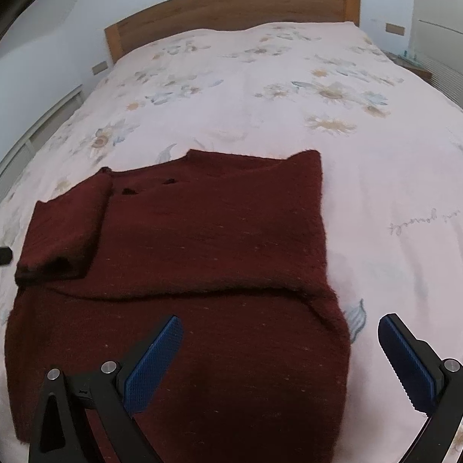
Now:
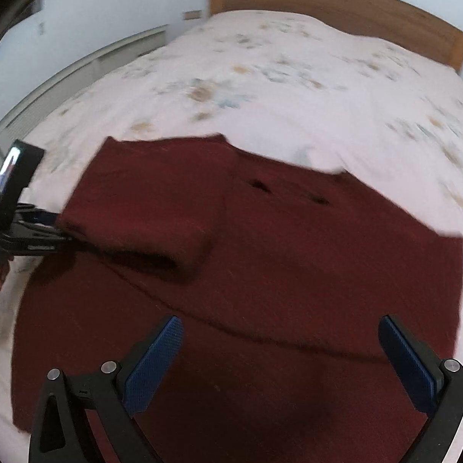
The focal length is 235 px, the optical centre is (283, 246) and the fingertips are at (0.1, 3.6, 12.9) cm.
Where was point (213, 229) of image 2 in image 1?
[90, 231]
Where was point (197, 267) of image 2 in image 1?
[85, 260]
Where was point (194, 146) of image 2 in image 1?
[84, 184]
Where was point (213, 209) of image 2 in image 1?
[90, 219]
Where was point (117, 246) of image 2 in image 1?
[39, 266]
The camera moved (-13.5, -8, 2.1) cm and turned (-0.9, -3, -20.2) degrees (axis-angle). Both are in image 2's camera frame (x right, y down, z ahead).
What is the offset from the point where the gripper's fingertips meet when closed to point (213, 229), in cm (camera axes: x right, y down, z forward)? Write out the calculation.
Same point in image 1: (90, 231)
Lens distortion: too large to triangulate
Estimated depth ≈ 19.7 cm
Right of the camera ≈ -6.0 cm
Down from the camera ≈ -1.5 cm
From the fingertips = (right, down, depth) − fingertips = (-6.0, -1.5, 19.7) − (0.1, 3.6, 12.9) = (-6.1, -5.1, 6.8) cm
Would closing now pinch that exact spot? no
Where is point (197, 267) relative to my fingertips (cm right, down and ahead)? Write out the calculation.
Same point in image 1: (85, 260)
Lens distortion: too large to triangulate
Estimated depth ≈ 18.4 cm
Right of the camera ≈ -7.0 cm
Down from the camera ≈ 1.8 cm
From the fingertips = (right, down, depth) − fingertips = (-7.0, 1.8, 18.4) − (0.1, 3.6, 12.9) = (-7.1, -1.8, 5.5) cm
Would closing now pinch that exact spot? no
